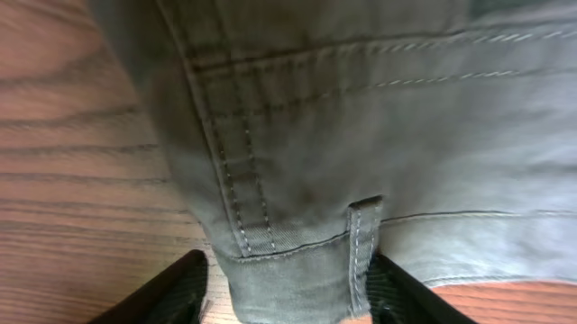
The camera sees the spot at [550, 209] at a depth of 8.8 cm.
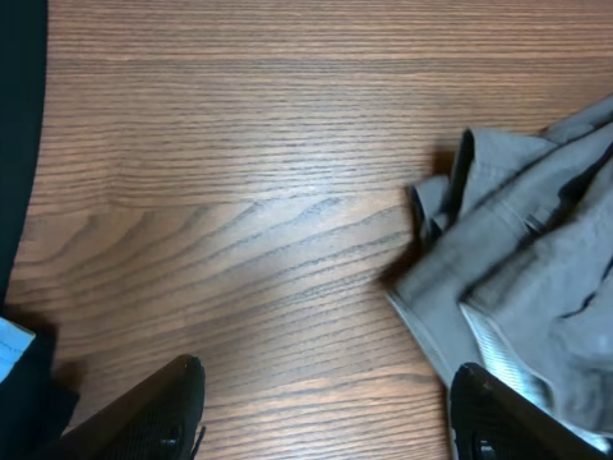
The camera sees the spot at [317, 74] at a depth of 27.2 cm.
